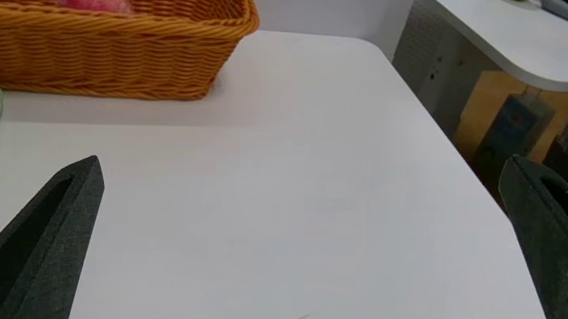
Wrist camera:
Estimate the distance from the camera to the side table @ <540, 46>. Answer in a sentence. The side table @ <540, 46> is at a depth of 0.771 meters.
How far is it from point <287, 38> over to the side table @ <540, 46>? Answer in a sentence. distance from point <287, 38> to the side table @ <540, 46> is roughly 0.385 meters
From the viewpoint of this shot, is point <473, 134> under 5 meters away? yes
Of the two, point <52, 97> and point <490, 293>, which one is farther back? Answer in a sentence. Between point <52, 97> and point <490, 293>, the object deeper in the scene is point <52, 97>.
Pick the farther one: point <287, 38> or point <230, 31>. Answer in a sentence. Depth comparison of point <287, 38> and point <230, 31>: the farther is point <287, 38>.
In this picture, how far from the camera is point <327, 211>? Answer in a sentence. The image puts point <327, 211> at a depth of 0.396 meters.
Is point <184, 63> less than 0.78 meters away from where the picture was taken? yes
